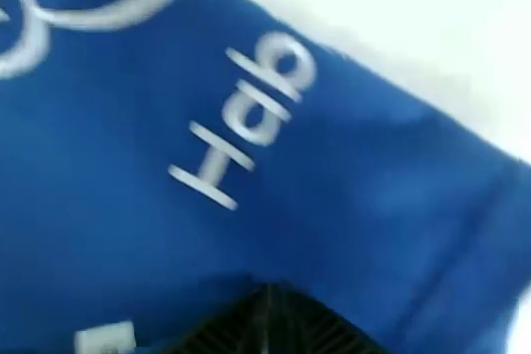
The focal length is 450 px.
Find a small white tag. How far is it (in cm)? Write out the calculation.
Location: (103, 343)
Edges: (74, 351), (135, 336)
Size in pixels = sqrt((135 - 74)^2 + (351 - 336)^2) = 63 px
Actual size: about 1.9 cm
Depth = focal length * actual size / size in pixels = 450 * 1.9 / 63 = 13.6 cm
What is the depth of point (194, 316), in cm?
14.3
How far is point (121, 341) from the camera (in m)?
0.140
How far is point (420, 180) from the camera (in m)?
0.134
